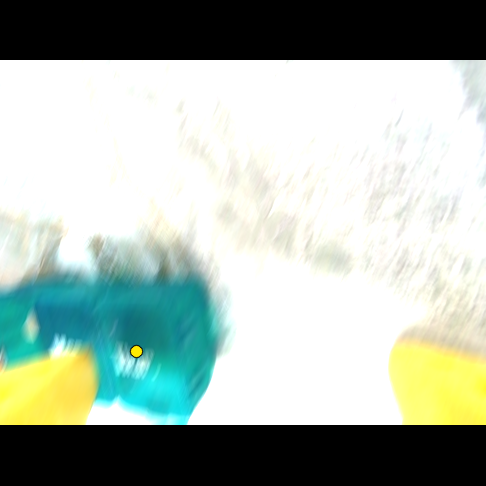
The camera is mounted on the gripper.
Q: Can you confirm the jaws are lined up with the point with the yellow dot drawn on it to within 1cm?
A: nope
